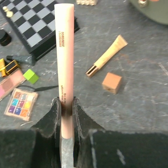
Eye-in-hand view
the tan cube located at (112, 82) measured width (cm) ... 3.5
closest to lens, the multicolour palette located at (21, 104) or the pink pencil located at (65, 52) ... pink pencil
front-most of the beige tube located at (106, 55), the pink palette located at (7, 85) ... beige tube
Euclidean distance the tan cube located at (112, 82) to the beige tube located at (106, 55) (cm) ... 7.7
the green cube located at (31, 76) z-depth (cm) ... 38.2
